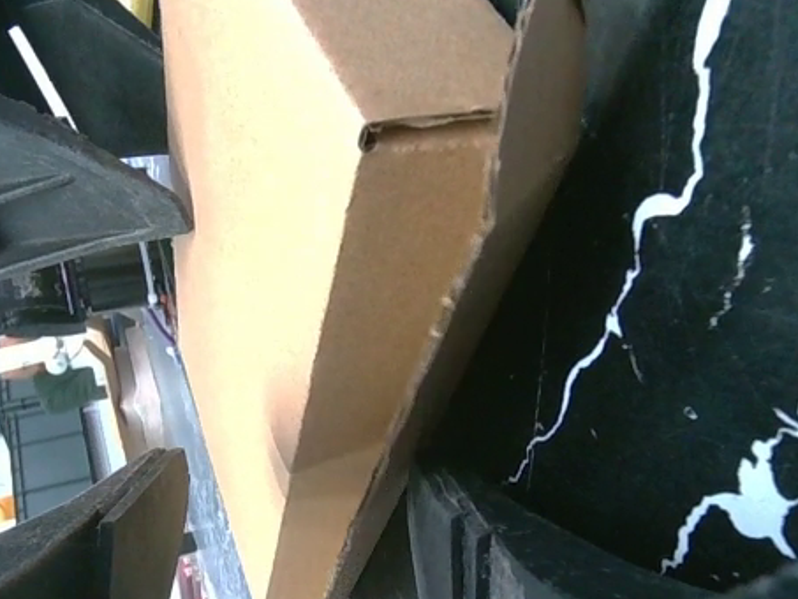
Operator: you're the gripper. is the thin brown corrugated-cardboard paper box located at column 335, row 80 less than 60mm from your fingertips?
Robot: No.
